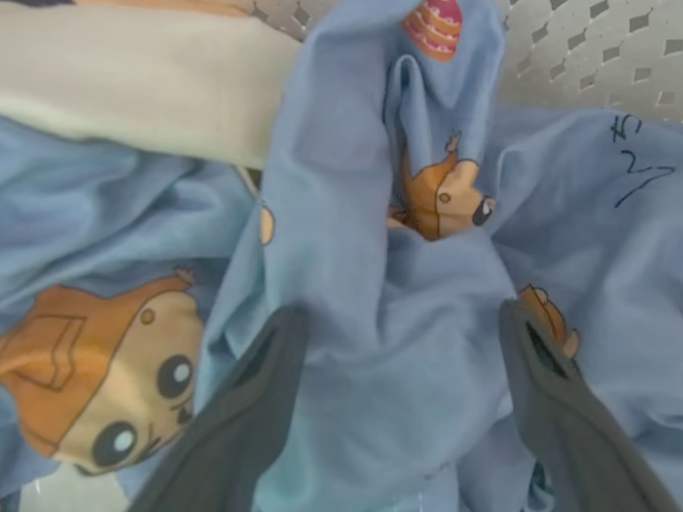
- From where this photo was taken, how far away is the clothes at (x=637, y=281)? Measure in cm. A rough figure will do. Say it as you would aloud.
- ten centimetres
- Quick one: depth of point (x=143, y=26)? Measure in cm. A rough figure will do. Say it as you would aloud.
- ten centimetres
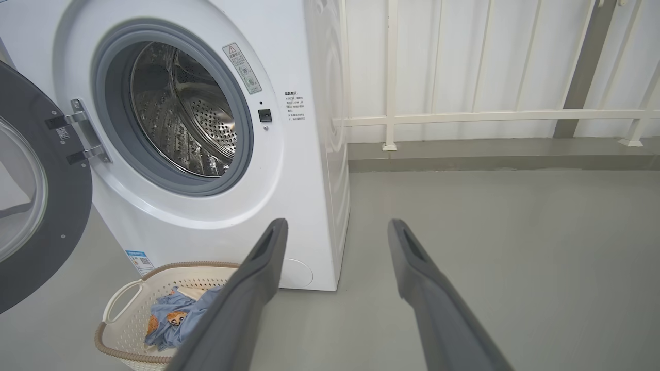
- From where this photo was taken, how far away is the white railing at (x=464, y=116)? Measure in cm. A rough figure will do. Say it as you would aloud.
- one hundred thirteen centimetres
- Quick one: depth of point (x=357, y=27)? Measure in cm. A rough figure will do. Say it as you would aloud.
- one hundred seven centimetres
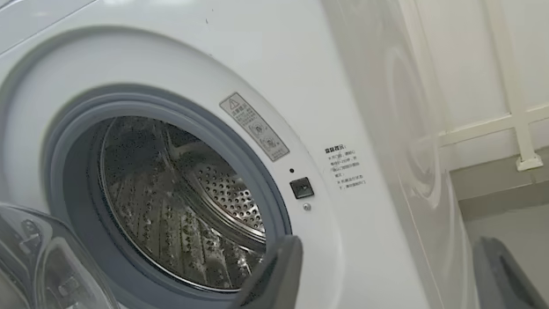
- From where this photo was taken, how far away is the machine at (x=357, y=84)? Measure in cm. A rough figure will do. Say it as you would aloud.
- forty-one centimetres
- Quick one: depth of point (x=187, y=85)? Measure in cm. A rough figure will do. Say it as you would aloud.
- forty-eight centimetres
